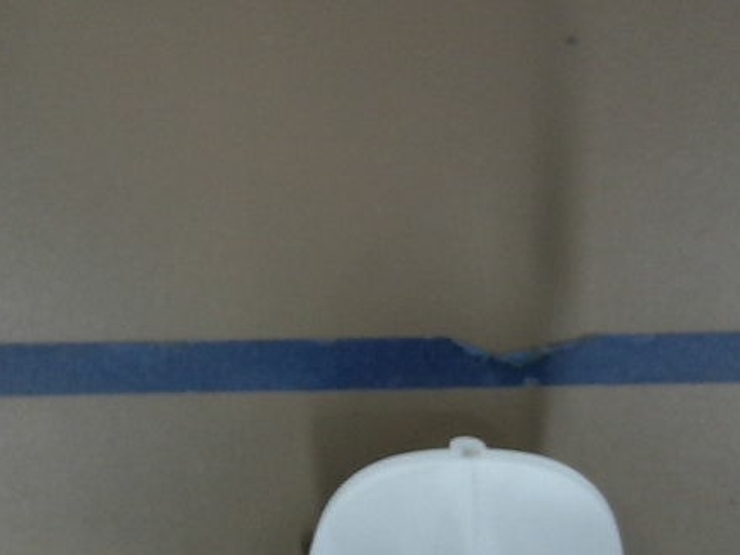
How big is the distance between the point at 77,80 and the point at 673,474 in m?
0.130

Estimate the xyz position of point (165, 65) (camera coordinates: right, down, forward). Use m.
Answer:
(-0.033, -0.035, 0.132)

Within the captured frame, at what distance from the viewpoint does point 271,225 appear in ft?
0.455

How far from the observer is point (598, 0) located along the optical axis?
13.0 cm

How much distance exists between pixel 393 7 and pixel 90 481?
0.103 m

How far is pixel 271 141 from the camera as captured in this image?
0.444ft

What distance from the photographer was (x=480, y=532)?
0.426 ft

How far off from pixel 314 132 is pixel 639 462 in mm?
88

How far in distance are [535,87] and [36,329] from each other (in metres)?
0.097

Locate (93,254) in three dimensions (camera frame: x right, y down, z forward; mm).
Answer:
(-48, -4, 140)

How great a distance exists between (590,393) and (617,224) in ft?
0.106

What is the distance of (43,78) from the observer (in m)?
0.132

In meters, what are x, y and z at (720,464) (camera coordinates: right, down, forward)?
(0.069, 0.037, 0.151)

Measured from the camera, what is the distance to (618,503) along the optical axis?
152 millimetres

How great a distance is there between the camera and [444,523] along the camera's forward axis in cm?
13.0

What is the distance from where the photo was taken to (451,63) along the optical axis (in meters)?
0.132

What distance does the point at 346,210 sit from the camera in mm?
138

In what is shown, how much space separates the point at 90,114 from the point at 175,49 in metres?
0.018
